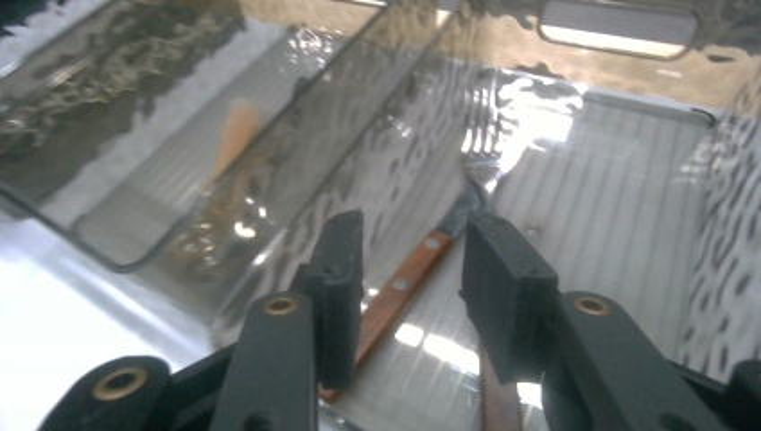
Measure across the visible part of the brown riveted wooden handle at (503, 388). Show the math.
Physical size ≈ 1.5 cm
Opposite edges: (482, 389), (516, 388)
Size in pixels = √((516 − 482)² + (389 − 388)²) = 34 px
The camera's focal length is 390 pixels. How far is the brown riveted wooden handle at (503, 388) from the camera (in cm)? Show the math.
Depth = focal length × physical size / size in pixels = 390 × 1.5 / 34 = 17.2 cm
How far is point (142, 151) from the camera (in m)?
0.282
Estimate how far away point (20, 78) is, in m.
0.241
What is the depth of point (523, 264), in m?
0.075
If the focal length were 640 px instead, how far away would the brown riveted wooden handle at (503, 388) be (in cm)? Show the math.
Depth = focal length × physical size / size in pixels = 640 × 1.5 / 34 = 28.2 cm
